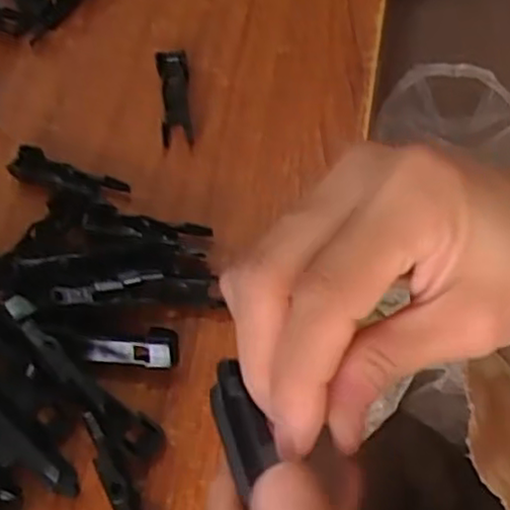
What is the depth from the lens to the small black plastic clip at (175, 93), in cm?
33.8
